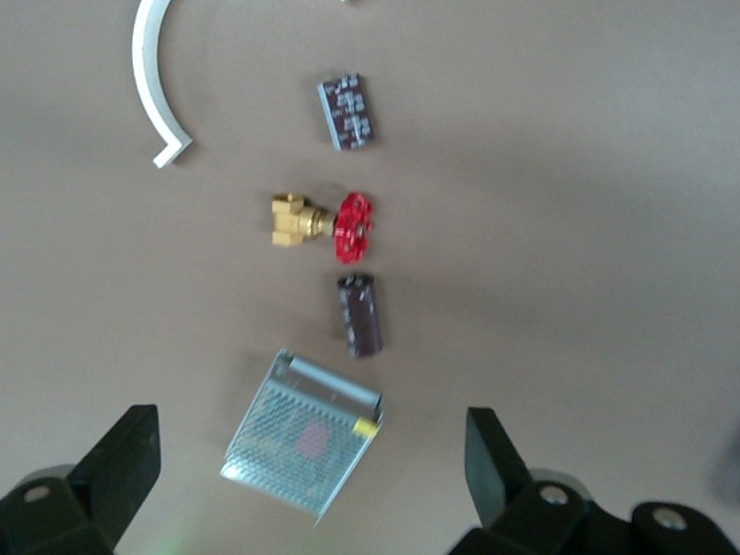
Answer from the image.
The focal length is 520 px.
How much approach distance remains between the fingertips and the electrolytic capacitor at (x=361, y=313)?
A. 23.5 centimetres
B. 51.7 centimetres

A

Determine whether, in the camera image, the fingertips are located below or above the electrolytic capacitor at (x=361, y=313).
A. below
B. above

A

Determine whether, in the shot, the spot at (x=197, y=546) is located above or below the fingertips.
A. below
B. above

A

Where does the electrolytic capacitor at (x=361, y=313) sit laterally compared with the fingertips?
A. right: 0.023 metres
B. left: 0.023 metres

A

